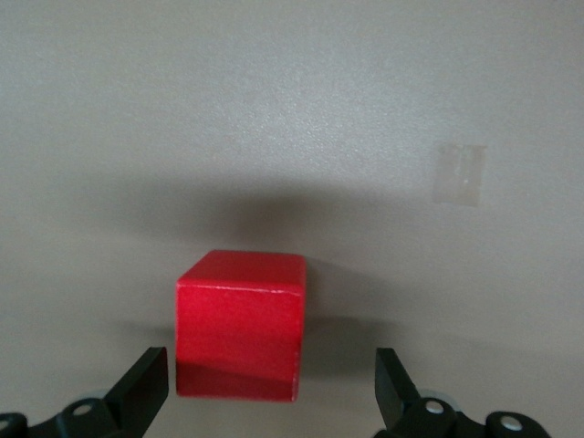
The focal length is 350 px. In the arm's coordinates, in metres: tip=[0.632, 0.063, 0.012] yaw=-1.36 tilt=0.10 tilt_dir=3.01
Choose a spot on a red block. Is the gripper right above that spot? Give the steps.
Red block: at (240, 338)
Spot straight below the gripper: (272, 356)
Error right in the picture ≈ -0.010 m
Error up in the picture ≈ 0.021 m
Picture right, in the arm's axes = (cos(yaw), sin(yaw)) = (cos(-1.36), sin(-1.36)) = (0.209, -0.978)
Picture up, in the arm's axes = (-sin(yaw), cos(yaw)) = (0.978, 0.209)
Move = error right × picture right + error up × picture up = -0.010 × (0.209, -0.978) + 0.021 × (0.978, 0.209) = (0.018, 0.014) m
Goal = tip + move = (0.632, 0.063) + (0.018, 0.014) = (0.650, 0.077) m
Distance to move = √(0.018² + 0.014²) = 0.023 m
Lined up (within 0.02 m)? 0.023 ≥ 0.02, so no
